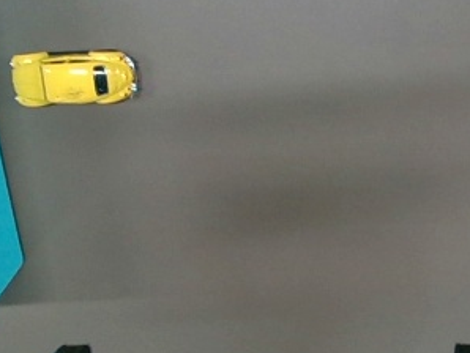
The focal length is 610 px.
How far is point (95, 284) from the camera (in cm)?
60.9
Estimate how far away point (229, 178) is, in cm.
57.7
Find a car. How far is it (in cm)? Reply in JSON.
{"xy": [74, 78], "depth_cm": 52.7}
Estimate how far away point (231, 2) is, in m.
0.535
